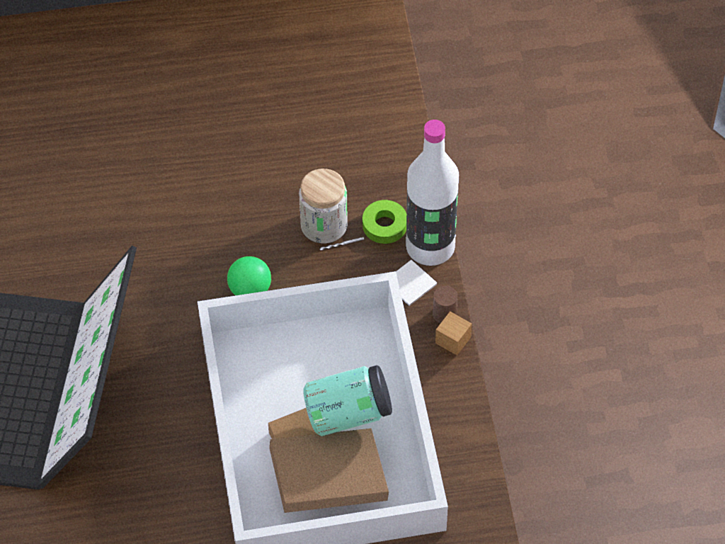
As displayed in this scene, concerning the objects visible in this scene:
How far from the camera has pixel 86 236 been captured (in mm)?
3353

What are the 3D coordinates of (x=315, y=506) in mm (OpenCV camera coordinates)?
(-66, 331, 3025)

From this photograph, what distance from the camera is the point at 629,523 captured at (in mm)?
4053

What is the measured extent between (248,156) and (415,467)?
62.0 cm

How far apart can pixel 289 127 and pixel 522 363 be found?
0.984 m

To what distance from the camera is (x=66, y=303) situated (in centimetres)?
327.1

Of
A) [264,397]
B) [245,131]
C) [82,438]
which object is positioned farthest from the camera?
[245,131]

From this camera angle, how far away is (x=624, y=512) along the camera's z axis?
13.339 ft

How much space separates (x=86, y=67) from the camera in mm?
3538

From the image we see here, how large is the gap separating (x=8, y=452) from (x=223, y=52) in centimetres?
80.7

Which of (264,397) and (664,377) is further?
(664,377)

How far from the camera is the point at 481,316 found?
14.135 feet

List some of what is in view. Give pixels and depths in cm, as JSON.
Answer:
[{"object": "ball", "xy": [248, 276], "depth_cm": 323.5}]

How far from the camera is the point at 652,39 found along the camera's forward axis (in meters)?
4.698

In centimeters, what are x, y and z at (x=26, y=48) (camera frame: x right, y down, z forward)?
(-55.7, -37.0, 356.1)

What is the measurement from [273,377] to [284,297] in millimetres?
120

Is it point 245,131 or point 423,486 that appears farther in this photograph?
point 245,131

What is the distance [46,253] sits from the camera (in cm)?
333.6
